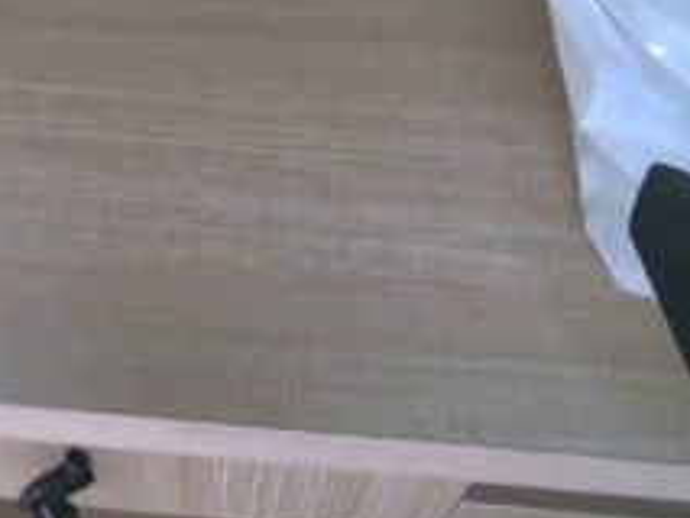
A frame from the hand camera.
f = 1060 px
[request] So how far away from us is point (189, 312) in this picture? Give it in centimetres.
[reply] 33.4 centimetres
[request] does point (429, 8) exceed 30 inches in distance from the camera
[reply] Nope
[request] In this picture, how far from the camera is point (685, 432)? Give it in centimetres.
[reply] 34.2 centimetres
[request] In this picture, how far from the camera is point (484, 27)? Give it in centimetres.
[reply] 41.6 centimetres
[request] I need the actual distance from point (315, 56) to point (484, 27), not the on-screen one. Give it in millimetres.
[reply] 66 millimetres
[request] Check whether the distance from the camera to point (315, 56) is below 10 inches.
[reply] Nope
